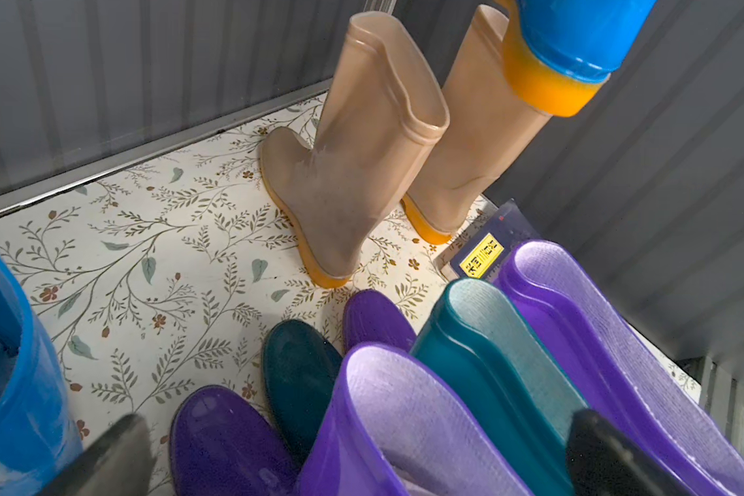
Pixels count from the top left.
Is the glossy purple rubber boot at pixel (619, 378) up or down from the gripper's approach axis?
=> Down
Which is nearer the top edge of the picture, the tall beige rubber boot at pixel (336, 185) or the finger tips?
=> The tall beige rubber boot at pixel (336, 185)
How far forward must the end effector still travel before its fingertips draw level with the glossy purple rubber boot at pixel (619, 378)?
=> 0.105 metres
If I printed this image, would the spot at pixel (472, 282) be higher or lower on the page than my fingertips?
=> Higher
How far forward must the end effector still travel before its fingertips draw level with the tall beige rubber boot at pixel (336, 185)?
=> 0.346 metres
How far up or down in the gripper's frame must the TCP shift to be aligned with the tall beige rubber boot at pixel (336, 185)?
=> 0.122 metres down
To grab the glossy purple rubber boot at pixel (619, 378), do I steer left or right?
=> Right
